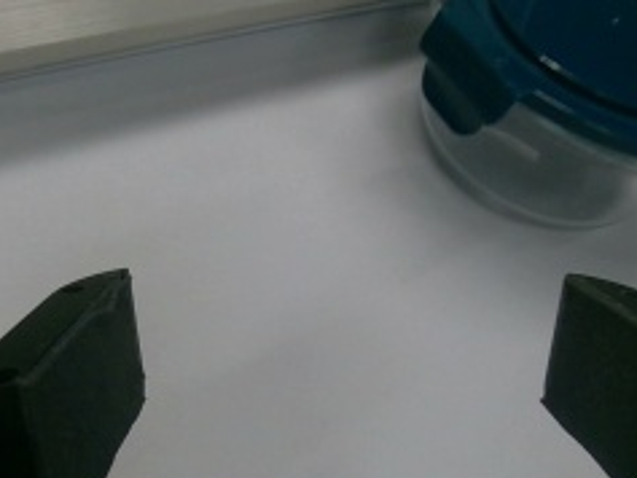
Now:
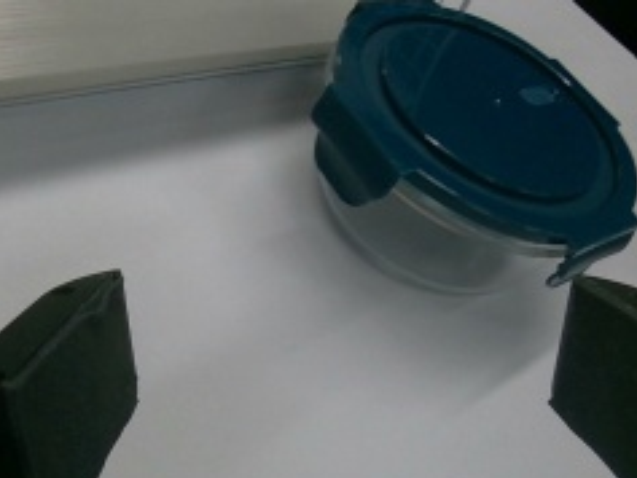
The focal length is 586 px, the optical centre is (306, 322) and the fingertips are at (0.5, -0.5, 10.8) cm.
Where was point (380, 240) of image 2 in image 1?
[487, 172]
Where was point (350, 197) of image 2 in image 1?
[461, 125]
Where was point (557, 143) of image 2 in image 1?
out of view
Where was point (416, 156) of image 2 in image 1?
[533, 78]
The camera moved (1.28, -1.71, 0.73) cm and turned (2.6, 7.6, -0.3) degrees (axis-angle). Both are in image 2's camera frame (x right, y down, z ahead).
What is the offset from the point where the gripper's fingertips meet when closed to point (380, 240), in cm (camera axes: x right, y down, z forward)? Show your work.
Same point in image 1: (487, 172)
Lens distortion: small
Without the rotation = (487, 172) rotated by (-2.6, -7.6, 0.3) degrees = (404, 205)
Shift in y = 205 − 240 = -35 px
Pixels from centre = 205 − 322 = -117 px
Depth = (focal length × move down − pixels from centre × move ahead) ÷ shift = (586 × (-1.71) − (-117) × 0.73) ÷ (-35) = (-1002.06 − (-85.41)) ÷ (-35) = -916.65 ÷ (-35) = 26.2 cm
Right of the camera = (x − centre x) × depth ÷ focal length = (380 − 306) × 26.2 ÷ 586 = 3.3 cm
Down from the camera = (y − centre y) × depth ÷ focal length = (240 − 322) × 26.2 ÷ 586 = -3.7 cm
Offset = (right, down, depth) − fingertips = (3.3, -3.7, 26.2) − (0.5, -0.5, 10.8) = (2.8, -3.2, 15.4) cm
If I closed now, would that point be between the fingertips? no
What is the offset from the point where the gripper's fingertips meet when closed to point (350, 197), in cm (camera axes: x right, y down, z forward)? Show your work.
Same point in image 1: (461, 125)
Lens distortion: small
Without the rotation = (461, 125) rotated by (-2.6, -7.6, 0.3) degrees = (380, 159)
Shift in y = 159 − 197 = -38 px
Pixels from centre = 159 − 322 = -163 px
Depth = (focal length × move down − pixels from centre × move ahead) ÷ shift = (586 × (-1.71) − (-163) × 0.73) ÷ (-38) = (-1002.06 − (-118.99)) ÷ (-38) = -883.07 ÷ (-38) = 23.2 cm
Right of the camera = (x − centre x) × depth ÷ focal length = (350 − 306) × 23.2 ÷ 586 = 1.7 cm
Down from the camera = (y − centre y) × depth ÷ focal length = (197 − 322) × 23.2 ÷ 586 = -4.9 cm
Offset = (right, down, depth) − fingertips = (1.7, -4.9, 23.2) − (0.5, -0.5, 10.8) = (1.2, -4.4, 12.4) cm
If I closed now, would that point be between the fingertips? no
